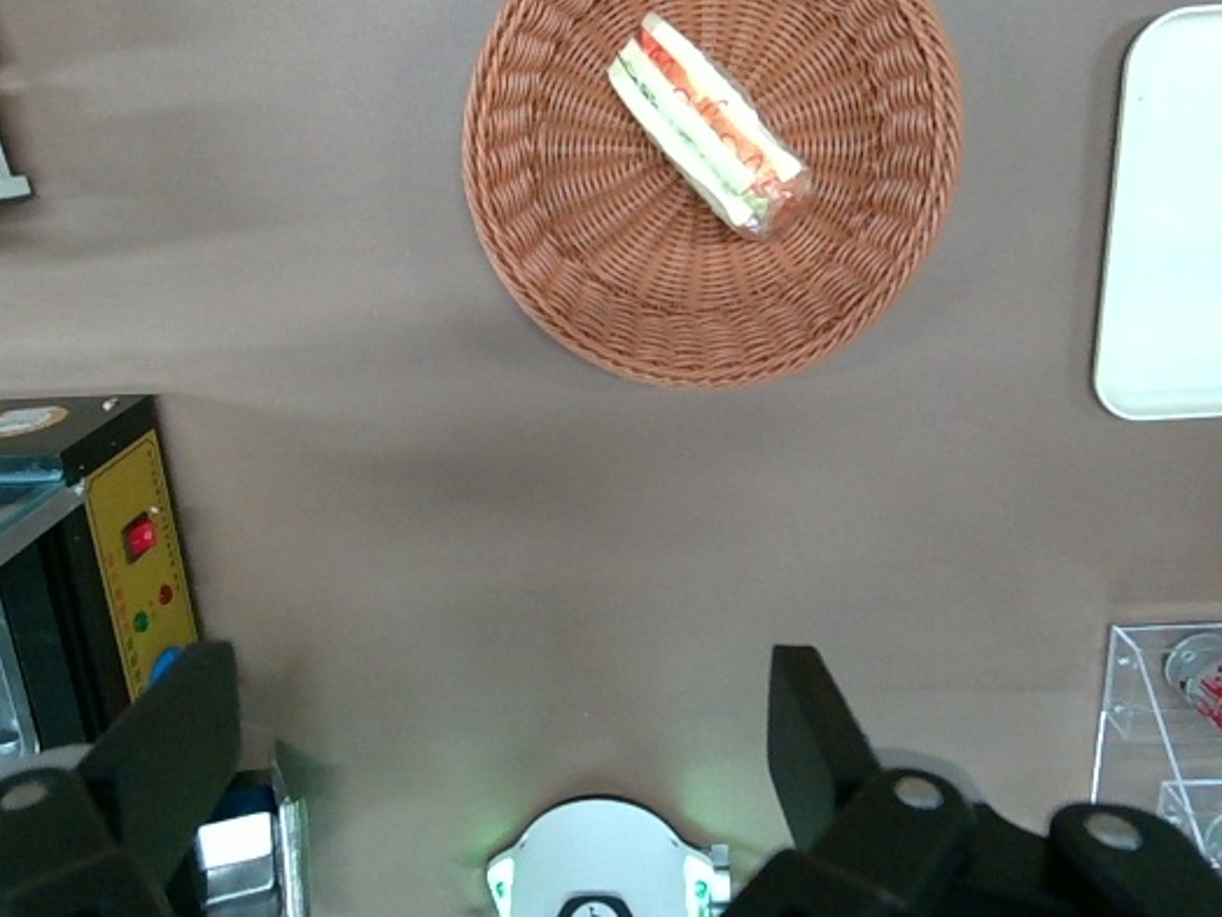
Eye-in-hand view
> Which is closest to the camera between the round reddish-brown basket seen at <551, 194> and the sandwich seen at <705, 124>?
the sandwich
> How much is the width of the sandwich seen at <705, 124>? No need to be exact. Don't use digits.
forty-nine millimetres
